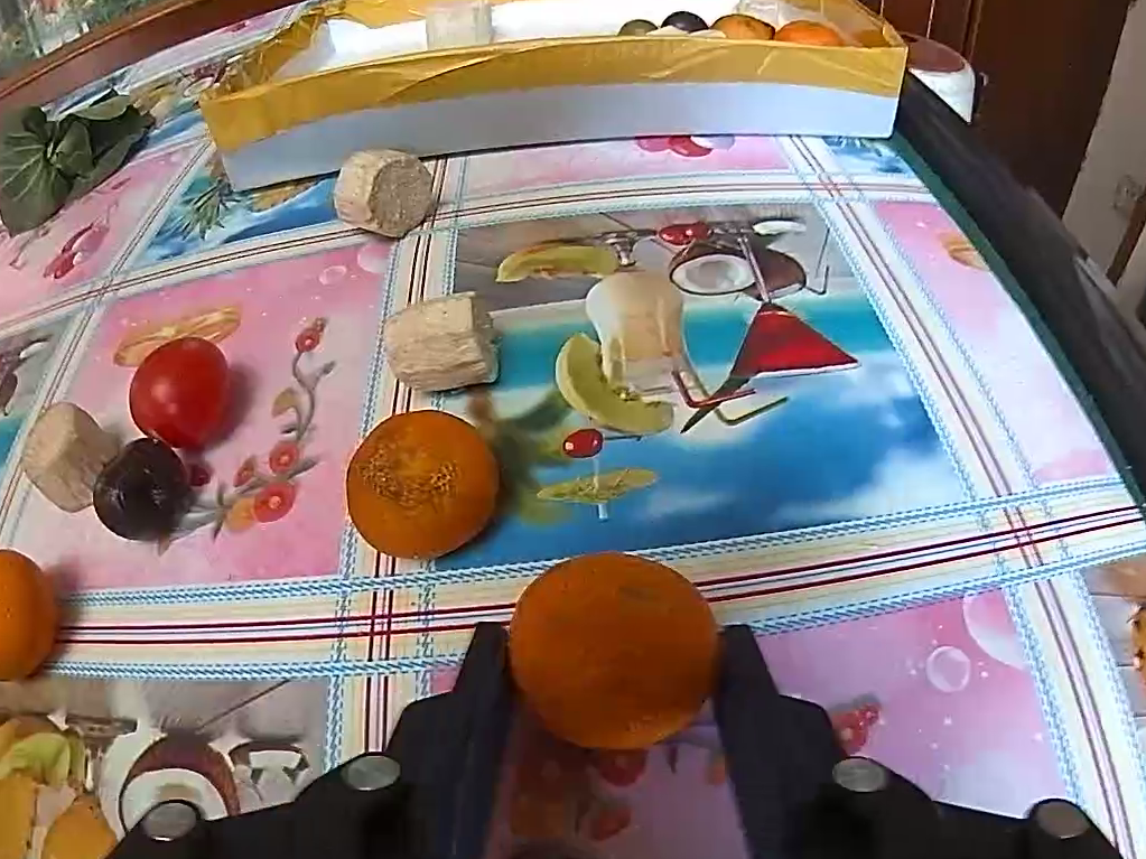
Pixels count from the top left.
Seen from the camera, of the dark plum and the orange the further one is the dark plum.
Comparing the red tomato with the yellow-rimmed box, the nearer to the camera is the red tomato.
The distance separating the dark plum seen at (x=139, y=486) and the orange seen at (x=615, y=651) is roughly 0.125 metres.
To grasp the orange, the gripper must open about 0.035 metres.
